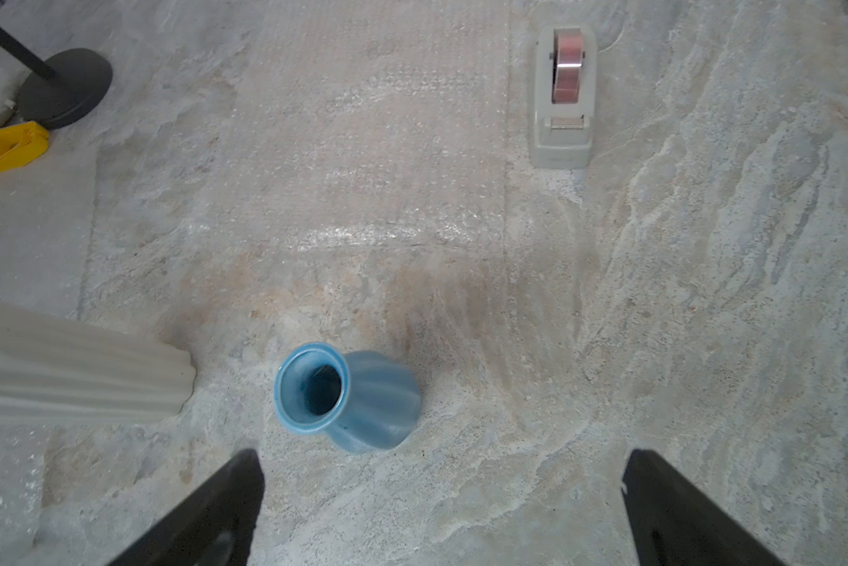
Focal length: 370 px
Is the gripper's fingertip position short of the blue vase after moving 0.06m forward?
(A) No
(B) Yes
(B) Yes
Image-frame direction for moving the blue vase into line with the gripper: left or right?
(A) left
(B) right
(B) right
